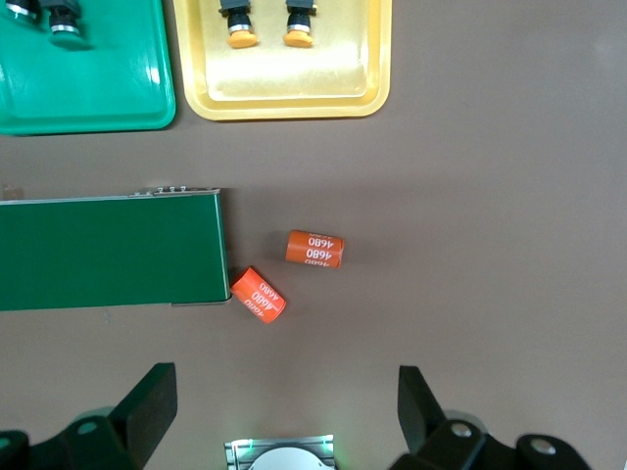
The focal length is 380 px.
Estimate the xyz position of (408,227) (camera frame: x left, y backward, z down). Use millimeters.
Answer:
(-140, -577, -14)

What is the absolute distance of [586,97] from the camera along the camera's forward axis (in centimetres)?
52.9

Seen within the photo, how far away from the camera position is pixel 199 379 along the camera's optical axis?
0.644m

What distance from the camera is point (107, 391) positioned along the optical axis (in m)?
0.643

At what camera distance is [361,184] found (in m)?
0.556

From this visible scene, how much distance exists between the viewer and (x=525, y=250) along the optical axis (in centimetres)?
59.4

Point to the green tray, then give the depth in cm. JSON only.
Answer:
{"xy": [99, 109], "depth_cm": 51.2}

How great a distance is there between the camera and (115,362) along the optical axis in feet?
2.060

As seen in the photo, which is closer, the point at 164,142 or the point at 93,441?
the point at 93,441

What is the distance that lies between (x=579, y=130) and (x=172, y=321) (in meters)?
0.681

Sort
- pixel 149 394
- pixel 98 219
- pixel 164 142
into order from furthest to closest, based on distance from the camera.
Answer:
pixel 164 142
pixel 98 219
pixel 149 394

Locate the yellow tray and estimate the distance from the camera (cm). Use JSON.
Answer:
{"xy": [285, 99], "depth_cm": 51.8}

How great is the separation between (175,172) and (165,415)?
0.455 m

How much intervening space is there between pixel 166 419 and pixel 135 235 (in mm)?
402

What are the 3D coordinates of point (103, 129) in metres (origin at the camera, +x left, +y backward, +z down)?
(0.283, -0.500, -0.142)

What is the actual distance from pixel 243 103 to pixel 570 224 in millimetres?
525

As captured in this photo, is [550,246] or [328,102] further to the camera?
[550,246]

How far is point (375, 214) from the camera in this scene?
0.570m

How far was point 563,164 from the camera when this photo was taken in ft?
1.824
